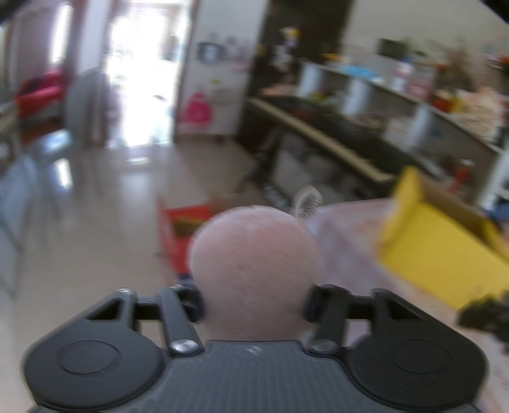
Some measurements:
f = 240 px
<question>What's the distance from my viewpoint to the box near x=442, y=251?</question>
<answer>0.250 m</answer>
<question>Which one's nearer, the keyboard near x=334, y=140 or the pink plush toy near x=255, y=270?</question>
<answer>The pink plush toy</answer>
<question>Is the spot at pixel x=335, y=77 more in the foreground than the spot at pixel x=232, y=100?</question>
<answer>Yes</answer>
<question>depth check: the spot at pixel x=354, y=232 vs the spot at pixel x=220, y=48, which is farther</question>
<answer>The spot at pixel x=220, y=48</answer>
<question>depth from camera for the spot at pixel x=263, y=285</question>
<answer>0.100 m</answer>
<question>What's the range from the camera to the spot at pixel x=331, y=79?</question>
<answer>1.274 m</answer>
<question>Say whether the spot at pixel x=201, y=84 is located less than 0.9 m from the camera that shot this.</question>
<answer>No</answer>
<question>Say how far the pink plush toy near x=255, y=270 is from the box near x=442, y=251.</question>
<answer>0.298 m</answer>
